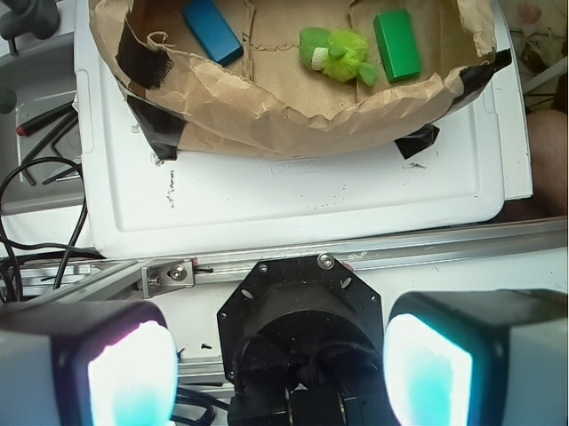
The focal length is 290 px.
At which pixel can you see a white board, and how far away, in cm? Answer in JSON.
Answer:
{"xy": [293, 191], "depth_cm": 30.3}

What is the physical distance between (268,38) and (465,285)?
332mm

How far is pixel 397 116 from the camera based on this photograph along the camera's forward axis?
0.172 metres

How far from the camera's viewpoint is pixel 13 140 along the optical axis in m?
0.369

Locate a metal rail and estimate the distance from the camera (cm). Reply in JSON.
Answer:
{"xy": [356, 253], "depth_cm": 29.9}

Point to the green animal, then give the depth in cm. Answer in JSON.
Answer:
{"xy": [334, 55], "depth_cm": 25.5}

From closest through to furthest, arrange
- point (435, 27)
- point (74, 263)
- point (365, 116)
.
point (365, 116) < point (435, 27) < point (74, 263)

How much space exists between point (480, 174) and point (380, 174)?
0.108m

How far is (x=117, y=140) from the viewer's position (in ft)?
1.005

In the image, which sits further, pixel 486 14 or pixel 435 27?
pixel 435 27

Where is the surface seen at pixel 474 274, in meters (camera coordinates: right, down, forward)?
(0.216, 0.061, 0.299)

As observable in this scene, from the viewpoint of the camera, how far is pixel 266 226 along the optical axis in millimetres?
303

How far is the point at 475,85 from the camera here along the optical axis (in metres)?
0.169

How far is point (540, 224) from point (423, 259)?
138 millimetres

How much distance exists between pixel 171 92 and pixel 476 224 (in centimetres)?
31.7

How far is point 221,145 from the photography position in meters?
0.254

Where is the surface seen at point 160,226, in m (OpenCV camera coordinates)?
(-0.116, 0.010, 0.307)

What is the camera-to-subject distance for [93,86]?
30.2cm

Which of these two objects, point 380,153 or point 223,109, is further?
point 380,153

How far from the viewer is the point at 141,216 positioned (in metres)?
0.307
